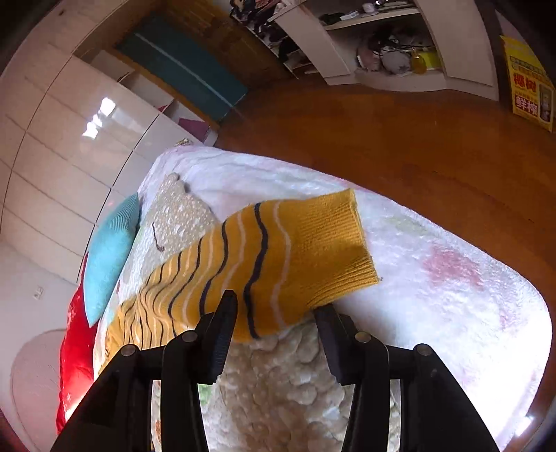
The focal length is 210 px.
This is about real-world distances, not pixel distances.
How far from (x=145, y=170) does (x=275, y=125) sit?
1.283 m

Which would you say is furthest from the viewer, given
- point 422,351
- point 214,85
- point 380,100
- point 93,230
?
point 214,85

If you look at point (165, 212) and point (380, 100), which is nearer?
point (165, 212)

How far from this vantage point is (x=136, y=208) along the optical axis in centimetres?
64.9

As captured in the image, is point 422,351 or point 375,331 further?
point 375,331

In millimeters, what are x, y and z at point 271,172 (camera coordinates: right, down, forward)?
(-8, -67, 265)

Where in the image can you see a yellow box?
(529, 83)

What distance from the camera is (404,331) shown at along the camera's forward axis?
9.8 centimetres

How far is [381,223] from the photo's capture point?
15.4 centimetres

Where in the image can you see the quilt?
(278, 383)

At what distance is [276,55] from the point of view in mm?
1563

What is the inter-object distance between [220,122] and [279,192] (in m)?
2.937

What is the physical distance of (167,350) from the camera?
2.42 inches

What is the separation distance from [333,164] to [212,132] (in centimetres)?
192.0

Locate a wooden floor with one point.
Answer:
[417,146]

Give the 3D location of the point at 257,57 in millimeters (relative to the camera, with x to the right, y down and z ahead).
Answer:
(-206, -1848, 1797)

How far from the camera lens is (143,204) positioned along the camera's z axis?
2.452 ft

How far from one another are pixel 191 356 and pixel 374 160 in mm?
957

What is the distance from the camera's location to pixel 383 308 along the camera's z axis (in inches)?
4.48

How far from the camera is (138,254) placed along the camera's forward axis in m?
0.430
